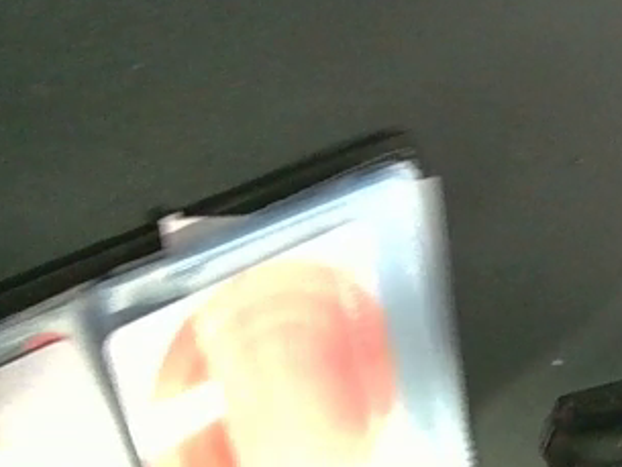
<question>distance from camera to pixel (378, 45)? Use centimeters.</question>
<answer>Maybe 17.3 centimeters.</answer>
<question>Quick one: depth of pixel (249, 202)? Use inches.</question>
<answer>Around 6.0 inches.</answer>
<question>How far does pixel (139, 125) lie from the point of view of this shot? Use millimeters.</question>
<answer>About 138 millimeters.</answer>
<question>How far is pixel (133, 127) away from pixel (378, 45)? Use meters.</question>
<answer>Estimated: 0.061 meters.</answer>
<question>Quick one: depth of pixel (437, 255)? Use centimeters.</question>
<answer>Pixel (437, 255) sits about 19.1 centimeters away.</answer>
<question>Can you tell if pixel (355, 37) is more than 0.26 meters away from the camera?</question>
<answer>nope</answer>
